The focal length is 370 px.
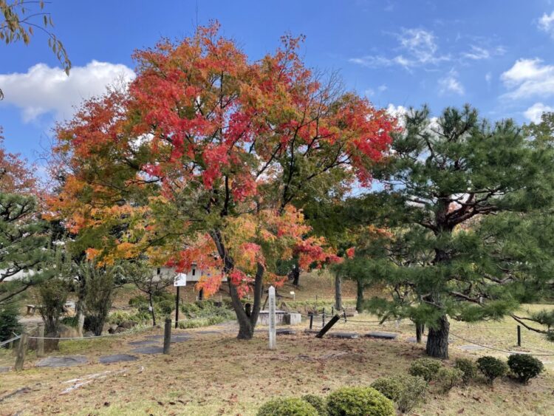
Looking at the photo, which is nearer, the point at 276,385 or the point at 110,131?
the point at 276,385

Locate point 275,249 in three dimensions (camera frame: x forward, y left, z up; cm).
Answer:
(897, 4, -100)

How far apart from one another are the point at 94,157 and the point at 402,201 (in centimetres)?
694

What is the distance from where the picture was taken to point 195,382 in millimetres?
5805

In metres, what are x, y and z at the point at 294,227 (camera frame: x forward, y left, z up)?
(8.56, -0.40, -0.46)

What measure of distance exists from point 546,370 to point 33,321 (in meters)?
18.4

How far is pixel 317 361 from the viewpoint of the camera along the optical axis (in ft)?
24.1

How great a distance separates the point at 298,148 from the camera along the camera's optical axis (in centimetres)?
940

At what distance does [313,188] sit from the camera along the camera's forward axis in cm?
931

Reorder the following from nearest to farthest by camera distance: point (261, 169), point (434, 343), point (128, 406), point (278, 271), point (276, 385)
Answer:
point (128, 406), point (276, 385), point (434, 343), point (261, 169), point (278, 271)

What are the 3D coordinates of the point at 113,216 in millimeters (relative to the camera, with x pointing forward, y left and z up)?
(8648, 3811, -206)

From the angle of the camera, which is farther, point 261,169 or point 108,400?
point 261,169

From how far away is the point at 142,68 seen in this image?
8.95 m

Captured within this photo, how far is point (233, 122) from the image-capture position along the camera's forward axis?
28.3 feet

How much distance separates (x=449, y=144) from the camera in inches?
269

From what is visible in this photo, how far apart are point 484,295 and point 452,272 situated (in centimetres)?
111

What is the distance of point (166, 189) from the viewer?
831cm

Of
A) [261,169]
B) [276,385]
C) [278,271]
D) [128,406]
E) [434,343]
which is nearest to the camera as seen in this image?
[128,406]

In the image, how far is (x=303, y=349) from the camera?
8.78 m

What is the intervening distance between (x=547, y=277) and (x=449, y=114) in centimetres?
366

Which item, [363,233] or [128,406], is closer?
[128,406]

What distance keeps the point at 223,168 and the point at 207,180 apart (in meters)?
0.47

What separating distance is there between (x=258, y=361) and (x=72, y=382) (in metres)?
3.21
